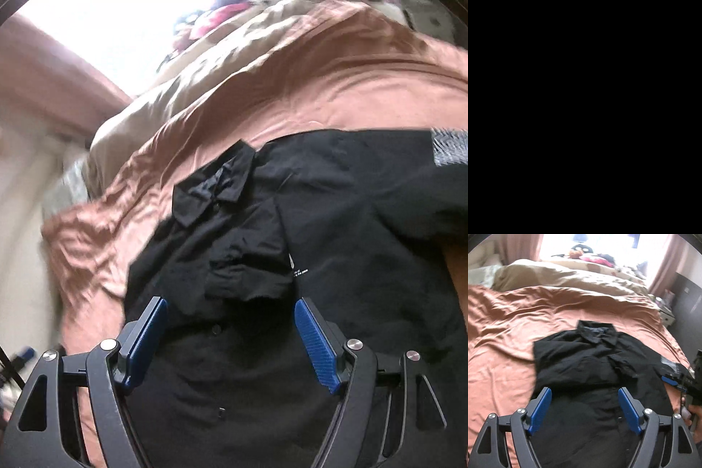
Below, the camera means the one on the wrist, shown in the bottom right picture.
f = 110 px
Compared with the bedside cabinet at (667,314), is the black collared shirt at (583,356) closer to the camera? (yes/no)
yes

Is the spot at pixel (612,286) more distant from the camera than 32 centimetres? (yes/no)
yes

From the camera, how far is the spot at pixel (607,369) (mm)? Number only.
358

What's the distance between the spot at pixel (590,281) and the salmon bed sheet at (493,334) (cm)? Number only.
75.0

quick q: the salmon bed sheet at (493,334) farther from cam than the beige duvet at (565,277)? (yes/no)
no

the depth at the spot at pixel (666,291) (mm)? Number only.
1181

